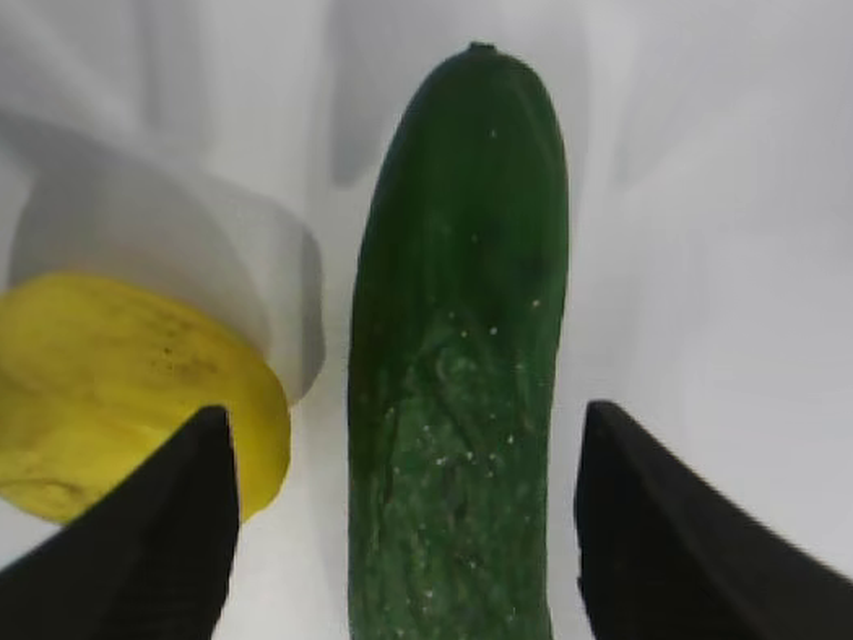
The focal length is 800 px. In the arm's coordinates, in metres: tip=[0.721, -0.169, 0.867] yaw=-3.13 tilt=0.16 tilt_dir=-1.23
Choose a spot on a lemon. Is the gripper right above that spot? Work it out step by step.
Lemon: pixel (57, 379)
Spot straight below the gripper: (407, 379)
Error right in the picture ~ -0.069 m
Error up in the picture ~ -0.002 m
Picture right, in the arm's axes = (cos(yaw), sin(yaw)) = (cos(-3.13), sin(-3.13)) = (-1.000, -0.012)
Picture up, in the arm's axes = (-sin(yaw), cos(yaw)) = (0.012, -1.000)
Move = error right * picture right + error up * picture up = -0.069 * (-1.000, -0.012) + (-0.002) * (0.012, -1.000) = (0.069, 0.003) m
Goal = tip + move = (0.721, -0.169) + (0.069, 0.003) = (0.790, -0.166) m
Length of the move = sqrt(0.069**2 + 0.003**2) = 0.069 m
Lined up (within 0.02 m)? 0.069 >= 0.02, so no
